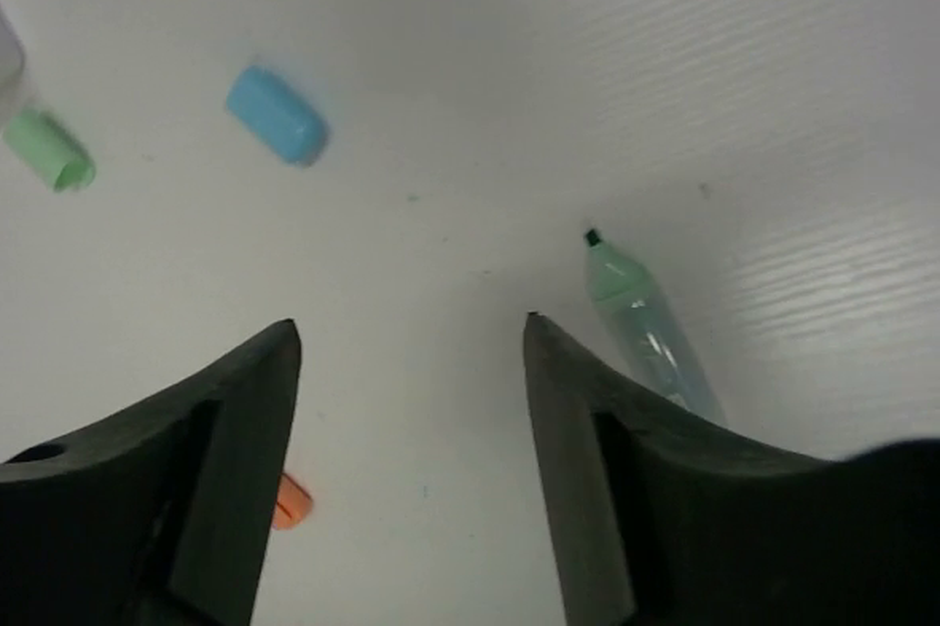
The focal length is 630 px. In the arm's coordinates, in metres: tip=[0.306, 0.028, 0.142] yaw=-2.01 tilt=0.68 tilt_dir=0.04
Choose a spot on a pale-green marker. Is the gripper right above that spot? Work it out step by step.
Pale-green marker: at (626, 295)
Going straight down, the gripper lands at: (525, 218)
Error right in the image ≈ 0.042 m
Error up in the image ≈ -0.026 m
Image right, in the arm's axes = (cos(yaw), sin(yaw)) = (cos(-2.01), sin(-2.01)) = (-0.425, -0.905)
Image up, in the arm's axes = (-sin(yaw), cos(yaw)) = (0.905, -0.425)
Move = error right × image right + error up × image up = 0.042 × (-0.425, -0.905) + (-0.026) × (0.905, -0.425) = (-0.041, -0.027) m
New position = tip + move = (0.306, 0.028) + (-0.041, -0.027) = (0.265, 0.001) m
Length of the move = √((-0.041)² + (-0.027)²) = 0.049 m
Lined up (within 0.02 m)? 0.049 ≥ 0.02, so no
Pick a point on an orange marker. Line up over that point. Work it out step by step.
Orange marker: at (293, 505)
Going straight down, the gripper lands at: (525, 218)
Error right in the image ≈ -0.123 m
Error up in the image ≈ -0.169 m
Image right, in the arm's axes = (cos(yaw), sin(yaw)) = (cos(-2.01), sin(-2.01)) = (-0.425, -0.905)
Image up, in the arm's axes = (-sin(yaw), cos(yaw)) = (0.905, -0.425)
Move = error right × image right + error up × image up = -0.123 × (-0.425, -0.905) + (-0.169) × (0.905, -0.425) = (-0.101, 0.183) m
New position = tip + move = (0.306, 0.028) + (-0.101, 0.183) = (0.205, 0.211) m
Length of the move = √((-0.101)² + 0.183²) = 0.209 m
Lined up before the move (within 0.02 m)? 0.209 ≥ 0.02, so no
